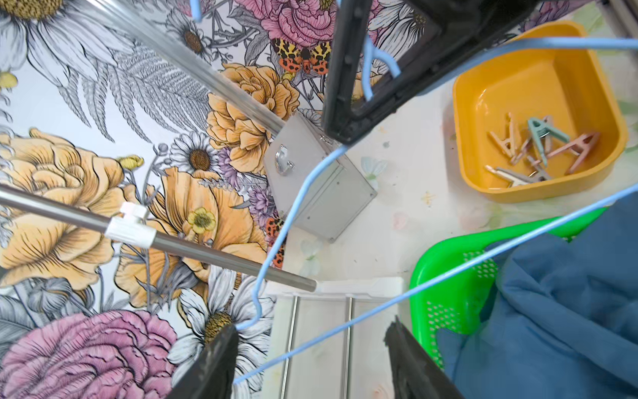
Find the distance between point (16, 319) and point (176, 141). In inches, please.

15.5 in.

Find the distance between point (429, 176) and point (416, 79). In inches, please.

17.0 in.

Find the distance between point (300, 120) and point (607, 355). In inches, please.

22.8 in.

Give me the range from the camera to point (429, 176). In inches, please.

19.8 in.

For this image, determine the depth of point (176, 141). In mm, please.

608 mm.

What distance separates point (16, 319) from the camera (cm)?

38.5 cm.

